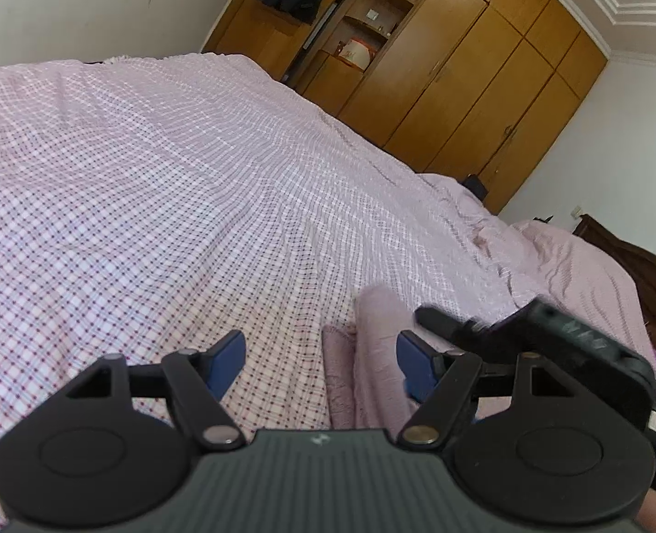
Prompt: Need depth of point [498, 79] from the camera. (Unit: millimetres) Leave out the unit.
Response: 2355

Prompt: How far from the camera would you say point [186, 150] is? (Unit: millimetres) Leave out the unit.
Response: 388

Prompt: Report the depth value at point [324, 107]. (Unit: millimetres) Leave out the unit.
Response: 2729

Prompt: camera to point [302, 325] distance pls
(Unit: millimetres) Leave out the unit.
Response: 288

Prompt: Depth estimate for point [342, 176], please. (Unit: millimetres) Leave out the unit.
Response: 693

Prompt: What is the Euclidean distance between point [498, 79] and point [302, 325]? (Unit: millimetres) Leave out the unit.
Response: 3036

Prompt: What is the true 3D distance from point [224, 131] to point [342, 176]? (Unit: millimetres) Leave out the unit.
Response: 269

